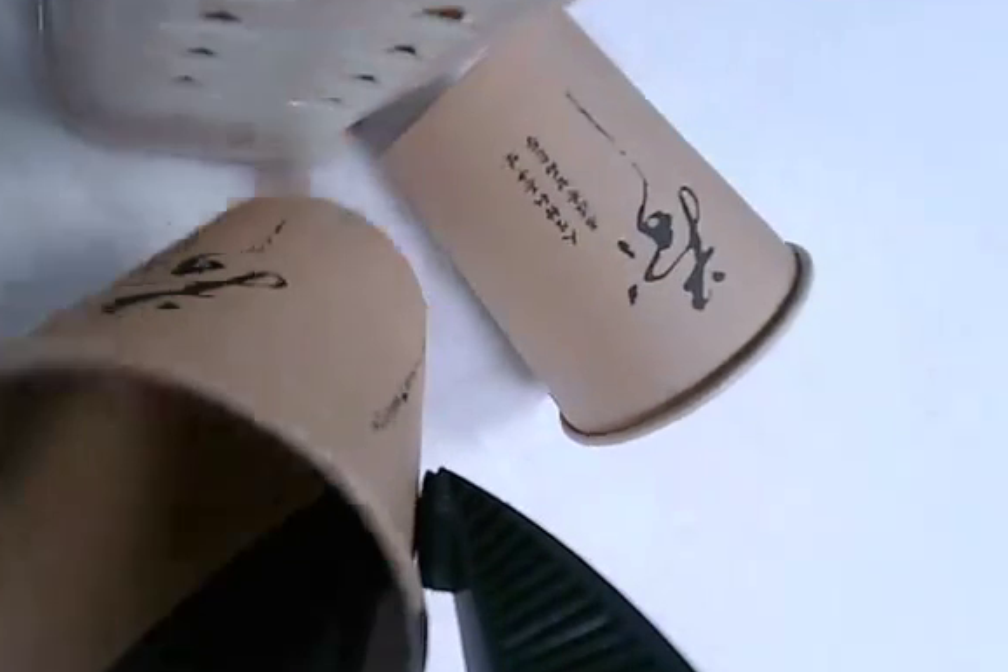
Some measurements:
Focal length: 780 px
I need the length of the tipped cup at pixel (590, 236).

~8.5 centimetres

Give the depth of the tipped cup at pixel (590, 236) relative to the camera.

~16.5 centimetres

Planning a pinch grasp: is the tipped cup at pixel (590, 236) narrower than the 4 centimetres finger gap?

no

